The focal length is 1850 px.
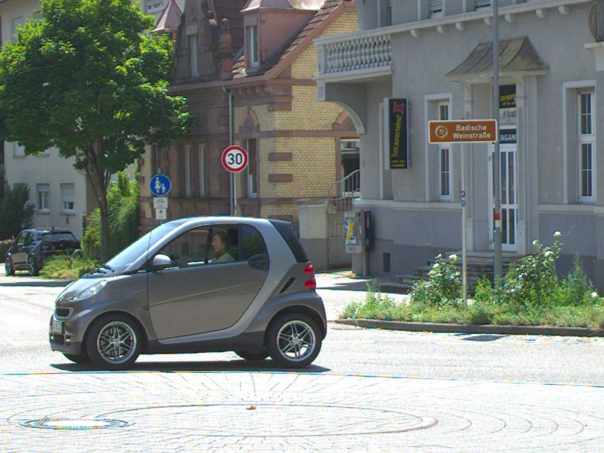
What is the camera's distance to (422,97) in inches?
1621

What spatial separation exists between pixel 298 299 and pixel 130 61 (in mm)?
35724

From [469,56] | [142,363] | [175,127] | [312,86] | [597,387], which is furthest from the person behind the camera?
[175,127]

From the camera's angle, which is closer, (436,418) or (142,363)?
(436,418)

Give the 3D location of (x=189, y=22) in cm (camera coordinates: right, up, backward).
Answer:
(-364, 656, -6003)

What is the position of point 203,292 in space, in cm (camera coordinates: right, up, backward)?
(-98, -66, -1852)

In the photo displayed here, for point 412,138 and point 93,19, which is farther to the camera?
point 93,19

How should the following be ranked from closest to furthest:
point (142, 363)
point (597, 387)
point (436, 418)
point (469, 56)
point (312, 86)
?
point (436, 418) < point (597, 387) < point (142, 363) < point (469, 56) < point (312, 86)

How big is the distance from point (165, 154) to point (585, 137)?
27741mm

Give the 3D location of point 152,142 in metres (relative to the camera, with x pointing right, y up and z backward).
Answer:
(-4.50, 2.52, -55.84)

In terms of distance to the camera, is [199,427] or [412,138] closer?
[199,427]

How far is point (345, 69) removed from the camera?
45.1 meters

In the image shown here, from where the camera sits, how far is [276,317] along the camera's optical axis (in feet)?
61.5

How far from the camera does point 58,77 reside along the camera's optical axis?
54.1 meters

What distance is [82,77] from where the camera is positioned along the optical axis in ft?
182

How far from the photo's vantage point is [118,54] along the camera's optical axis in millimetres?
53870

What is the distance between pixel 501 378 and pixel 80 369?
4177 mm

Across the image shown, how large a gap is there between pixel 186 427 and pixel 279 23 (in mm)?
40951

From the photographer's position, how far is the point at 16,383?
644 inches

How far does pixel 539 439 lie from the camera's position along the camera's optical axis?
40.2 ft

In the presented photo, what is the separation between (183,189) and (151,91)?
3527mm

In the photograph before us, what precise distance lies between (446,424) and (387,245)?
32337 mm

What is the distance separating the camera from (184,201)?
5139cm
